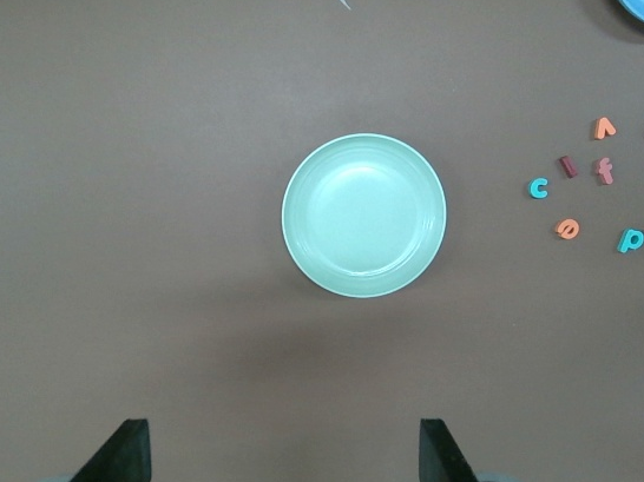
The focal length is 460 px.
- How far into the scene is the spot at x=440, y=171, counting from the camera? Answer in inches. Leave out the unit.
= 22.4
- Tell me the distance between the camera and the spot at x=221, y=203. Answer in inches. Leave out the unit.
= 22.3
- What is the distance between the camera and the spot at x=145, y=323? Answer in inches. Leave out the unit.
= 23.0
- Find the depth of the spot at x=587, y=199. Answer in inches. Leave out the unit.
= 22.9
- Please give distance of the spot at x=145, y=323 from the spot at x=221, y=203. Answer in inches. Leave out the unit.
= 7.3
